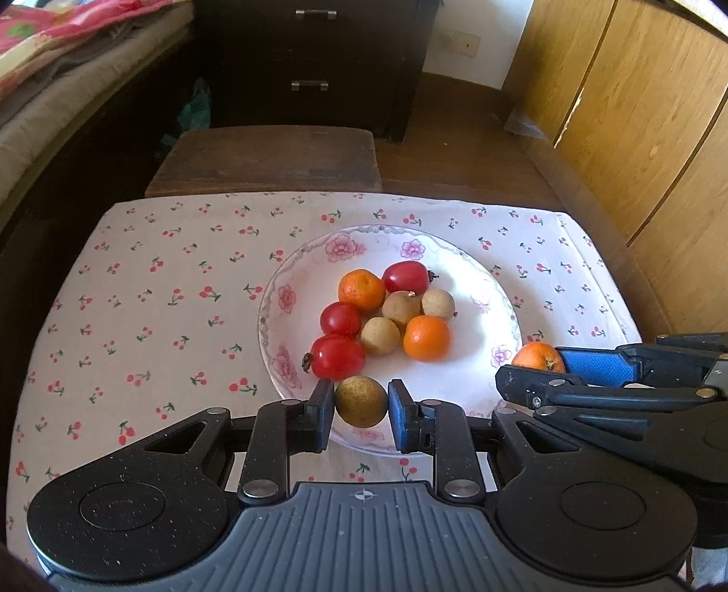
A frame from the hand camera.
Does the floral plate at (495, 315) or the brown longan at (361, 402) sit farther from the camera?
the floral plate
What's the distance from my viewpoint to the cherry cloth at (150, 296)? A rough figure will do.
244 millimeters
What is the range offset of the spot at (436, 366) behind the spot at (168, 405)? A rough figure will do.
42 millimeters
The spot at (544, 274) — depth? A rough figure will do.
317 millimeters
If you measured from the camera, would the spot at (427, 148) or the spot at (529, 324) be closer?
the spot at (529, 324)
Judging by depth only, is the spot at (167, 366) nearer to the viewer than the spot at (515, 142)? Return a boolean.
true
